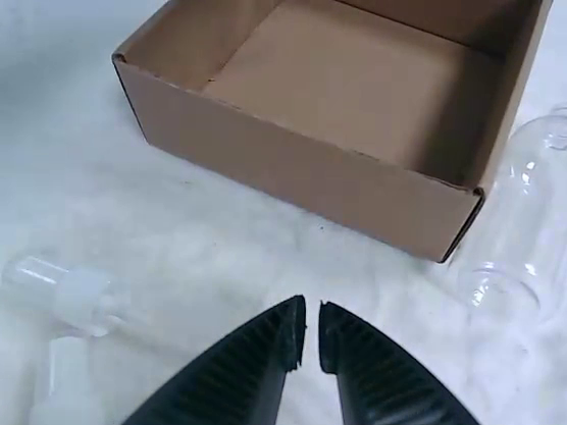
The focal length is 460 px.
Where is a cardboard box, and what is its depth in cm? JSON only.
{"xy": [365, 111], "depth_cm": 25.3}
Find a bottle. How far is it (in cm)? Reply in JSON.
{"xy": [511, 259], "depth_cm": 21.2}
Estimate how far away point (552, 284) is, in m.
0.210
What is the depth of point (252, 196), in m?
0.217
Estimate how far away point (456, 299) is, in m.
0.202
